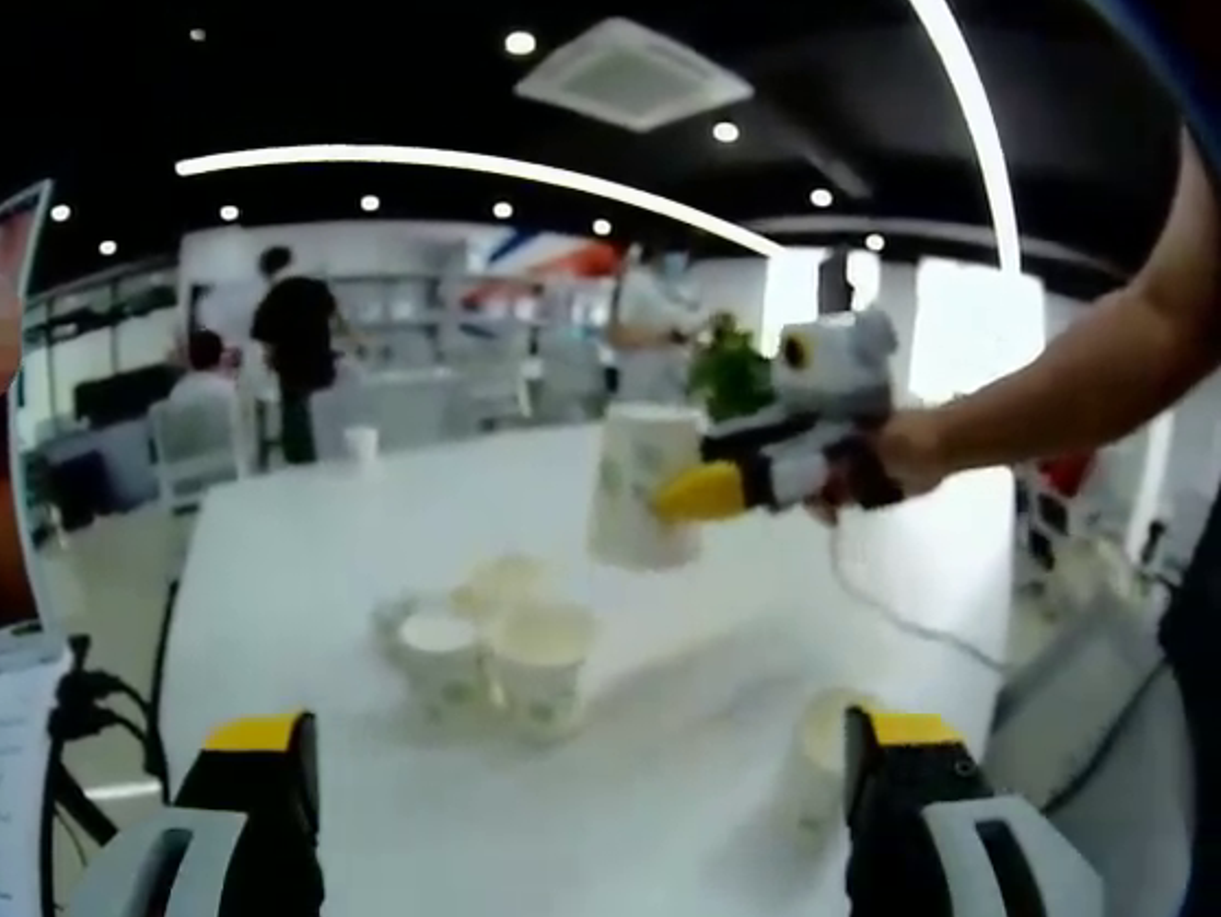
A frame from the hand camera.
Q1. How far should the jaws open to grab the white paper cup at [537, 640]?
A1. 2.4 in

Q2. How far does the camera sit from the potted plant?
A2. 34.0 in

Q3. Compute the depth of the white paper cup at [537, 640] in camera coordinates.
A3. 11.6 in

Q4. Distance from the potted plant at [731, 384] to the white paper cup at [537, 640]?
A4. 29.5 in

